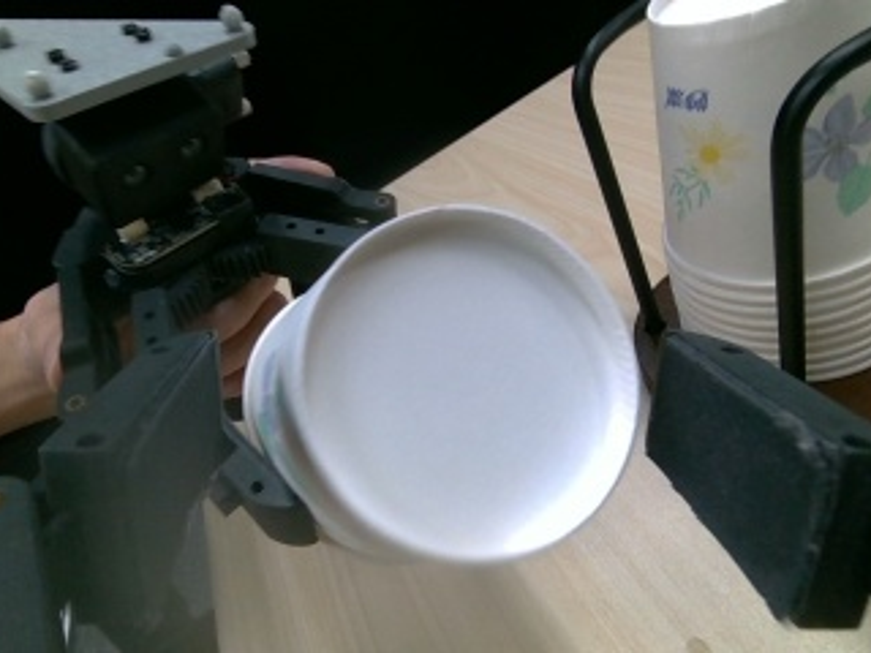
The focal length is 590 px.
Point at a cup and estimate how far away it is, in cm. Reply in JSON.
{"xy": [442, 387], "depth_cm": 9.3}
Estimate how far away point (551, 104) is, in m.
0.479
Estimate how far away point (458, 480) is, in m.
0.090
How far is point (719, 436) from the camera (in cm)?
8.3
